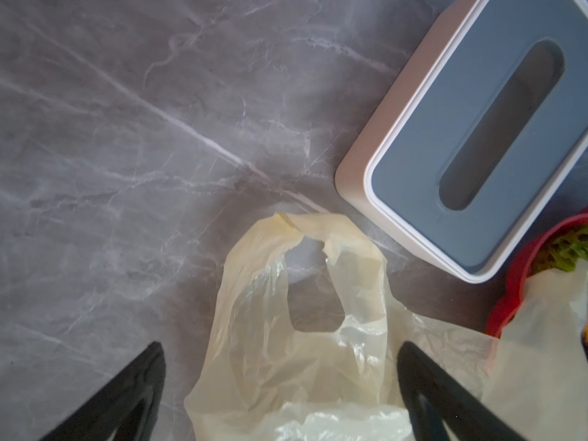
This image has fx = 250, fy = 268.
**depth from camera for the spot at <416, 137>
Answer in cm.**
16.1

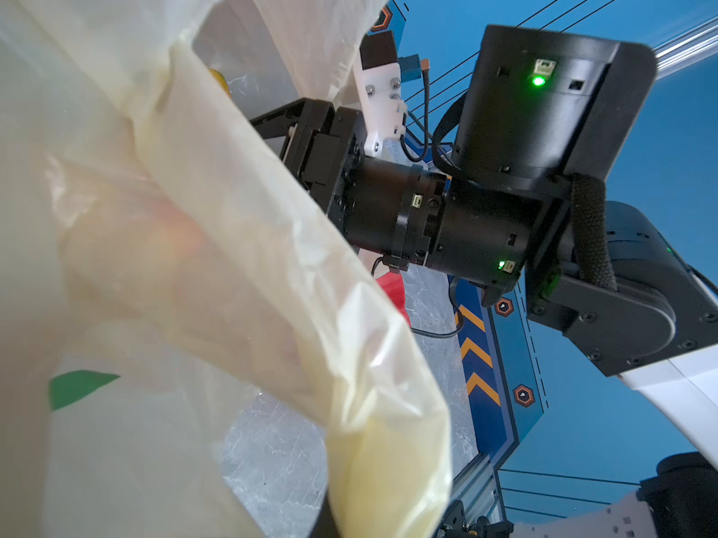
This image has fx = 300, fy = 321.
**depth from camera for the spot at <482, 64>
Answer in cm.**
12.6

